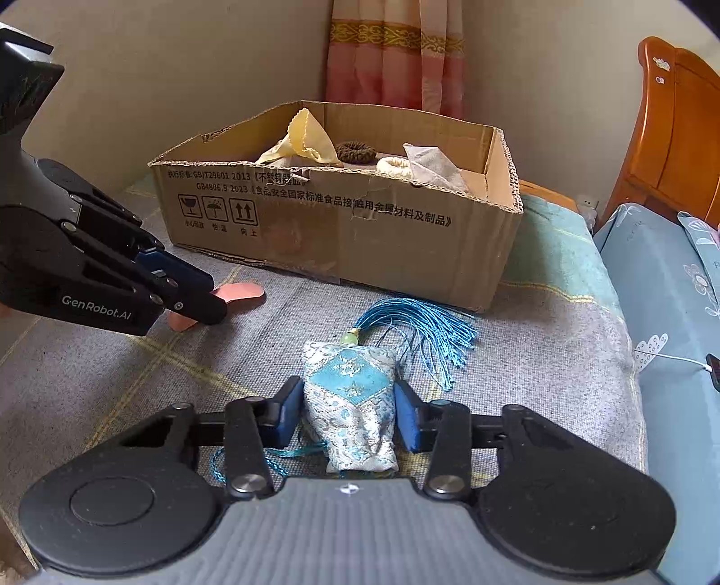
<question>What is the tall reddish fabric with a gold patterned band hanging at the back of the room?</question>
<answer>It is a curtain.</answer>
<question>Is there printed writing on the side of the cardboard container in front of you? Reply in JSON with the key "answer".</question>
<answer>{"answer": "yes"}</answer>
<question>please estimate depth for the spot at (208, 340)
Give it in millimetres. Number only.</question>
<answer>186</answer>
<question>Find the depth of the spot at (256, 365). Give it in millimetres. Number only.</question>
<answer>176</answer>
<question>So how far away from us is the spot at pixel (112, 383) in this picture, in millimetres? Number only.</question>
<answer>156</answer>
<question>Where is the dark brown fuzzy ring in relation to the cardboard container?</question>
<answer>The dark brown fuzzy ring is inside the cardboard container.</answer>
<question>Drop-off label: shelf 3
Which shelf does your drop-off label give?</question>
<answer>Shelf 3</answer>
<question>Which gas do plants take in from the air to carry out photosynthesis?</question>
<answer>Plants take in carbon dioxide for photosynthesis.</answer>
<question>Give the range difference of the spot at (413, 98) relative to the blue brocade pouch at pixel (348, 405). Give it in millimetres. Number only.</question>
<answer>610</answer>
